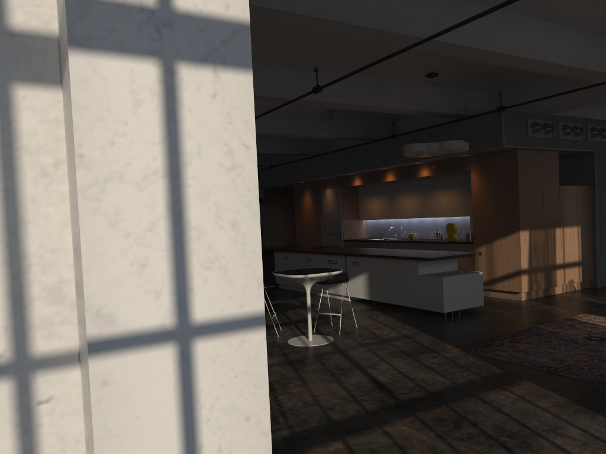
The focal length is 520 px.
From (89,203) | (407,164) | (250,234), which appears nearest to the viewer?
(89,203)

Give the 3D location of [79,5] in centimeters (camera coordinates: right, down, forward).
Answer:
(-50, -47, 106)

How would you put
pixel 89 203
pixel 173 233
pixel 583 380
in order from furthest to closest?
pixel 583 380
pixel 173 233
pixel 89 203

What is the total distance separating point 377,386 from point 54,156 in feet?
14.3

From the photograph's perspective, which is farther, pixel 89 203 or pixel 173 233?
pixel 173 233

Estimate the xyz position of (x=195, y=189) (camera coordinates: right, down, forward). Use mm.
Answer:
(-295, -112, 1192)

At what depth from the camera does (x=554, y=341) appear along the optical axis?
6.39m

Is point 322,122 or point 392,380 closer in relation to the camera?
point 392,380

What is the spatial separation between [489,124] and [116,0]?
28.8ft

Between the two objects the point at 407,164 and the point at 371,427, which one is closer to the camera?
the point at 371,427

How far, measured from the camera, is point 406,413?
4.34 metres

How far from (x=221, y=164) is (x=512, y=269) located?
9.01 m

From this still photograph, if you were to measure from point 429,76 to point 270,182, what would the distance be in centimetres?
838

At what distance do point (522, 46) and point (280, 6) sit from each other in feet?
10.7

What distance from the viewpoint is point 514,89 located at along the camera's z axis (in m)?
9.83

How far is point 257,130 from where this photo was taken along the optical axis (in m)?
10.8

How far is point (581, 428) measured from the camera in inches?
153

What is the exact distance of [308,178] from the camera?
14.3m

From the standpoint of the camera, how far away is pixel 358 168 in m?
12.4

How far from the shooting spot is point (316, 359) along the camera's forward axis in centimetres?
612

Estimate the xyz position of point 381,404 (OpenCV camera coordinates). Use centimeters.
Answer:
(49, 145, 458)

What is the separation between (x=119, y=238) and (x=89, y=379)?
30 cm

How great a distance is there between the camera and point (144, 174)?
1132mm
